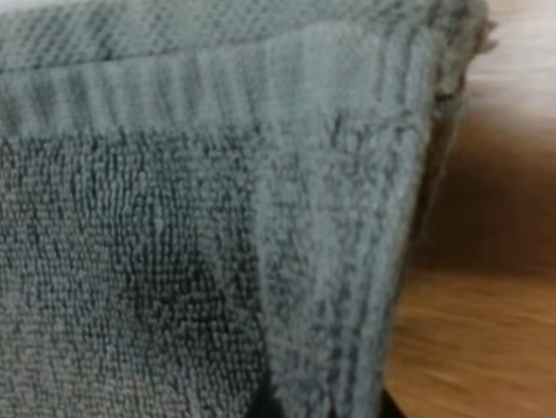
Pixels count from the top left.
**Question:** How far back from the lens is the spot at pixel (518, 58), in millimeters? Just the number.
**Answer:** 113

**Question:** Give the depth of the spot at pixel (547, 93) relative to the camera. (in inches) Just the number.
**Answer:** 4.5

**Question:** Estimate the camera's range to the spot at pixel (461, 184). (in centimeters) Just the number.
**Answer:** 12.1

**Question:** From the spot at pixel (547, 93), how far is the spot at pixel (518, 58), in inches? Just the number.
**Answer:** 0.3

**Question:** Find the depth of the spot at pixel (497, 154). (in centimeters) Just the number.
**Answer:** 11.8

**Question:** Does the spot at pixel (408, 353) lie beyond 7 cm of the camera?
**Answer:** Yes.

